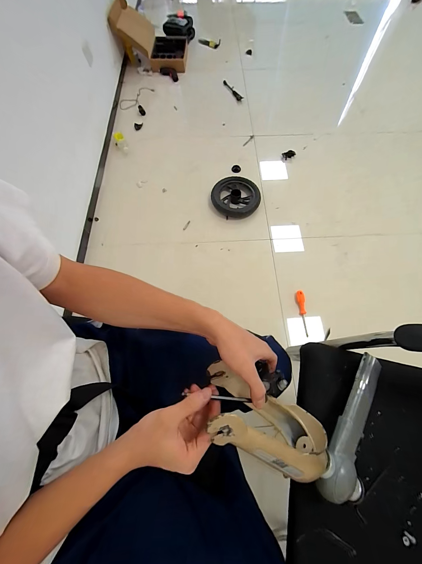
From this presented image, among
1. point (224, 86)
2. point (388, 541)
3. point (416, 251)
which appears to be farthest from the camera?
point (224, 86)

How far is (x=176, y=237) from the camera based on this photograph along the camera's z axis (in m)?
1.202

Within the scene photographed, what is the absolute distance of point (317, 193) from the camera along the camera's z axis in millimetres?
1287

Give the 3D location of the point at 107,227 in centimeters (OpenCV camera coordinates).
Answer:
(-55.0, -30.0, 127.4)

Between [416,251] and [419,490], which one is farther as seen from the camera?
[416,251]

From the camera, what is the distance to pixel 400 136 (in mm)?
1453

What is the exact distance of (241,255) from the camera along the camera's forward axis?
1.136 m

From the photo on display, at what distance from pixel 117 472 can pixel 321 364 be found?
1.393ft

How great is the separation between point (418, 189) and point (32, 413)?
1.932 m

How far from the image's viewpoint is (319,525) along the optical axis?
1.353 feet

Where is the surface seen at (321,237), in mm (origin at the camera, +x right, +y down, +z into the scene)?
(586, -240, 1171)

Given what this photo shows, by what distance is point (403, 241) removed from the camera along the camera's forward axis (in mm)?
1143

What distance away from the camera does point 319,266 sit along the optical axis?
3.596ft

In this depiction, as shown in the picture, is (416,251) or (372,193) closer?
(416,251)

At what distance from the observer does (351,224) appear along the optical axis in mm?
1186

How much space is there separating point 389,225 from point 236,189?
861mm

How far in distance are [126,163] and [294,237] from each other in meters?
1.083

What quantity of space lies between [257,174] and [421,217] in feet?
3.180

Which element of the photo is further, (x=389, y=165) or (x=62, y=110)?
(x=389, y=165)

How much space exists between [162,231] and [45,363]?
3.223 feet

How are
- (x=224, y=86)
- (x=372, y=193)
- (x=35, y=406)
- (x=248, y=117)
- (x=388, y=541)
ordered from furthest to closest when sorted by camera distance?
(x=224, y=86)
(x=248, y=117)
(x=372, y=193)
(x=388, y=541)
(x=35, y=406)

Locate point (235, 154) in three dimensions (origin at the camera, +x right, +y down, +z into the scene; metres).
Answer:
(0.162, -0.824, 1.430)

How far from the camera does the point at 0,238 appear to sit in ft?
0.799
